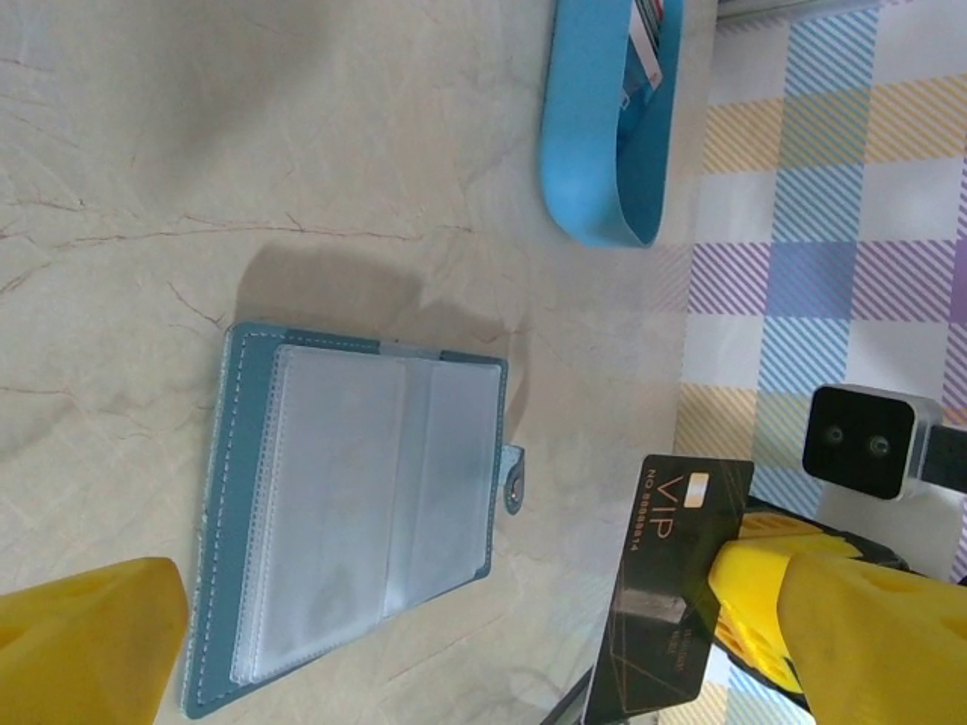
How far is the blue oval tray located at column 605, row 136 laterally from where the fingertips are? Answer: 61 mm right
vertical distance from gripper axis to the blue oval tray located at column 605, row 136 (gripper frame)? Answer: 47 mm up
I need the approach-axis distance from the fingertips to the blue oval tray located at column 605, row 136. Answer: approx. 228 mm
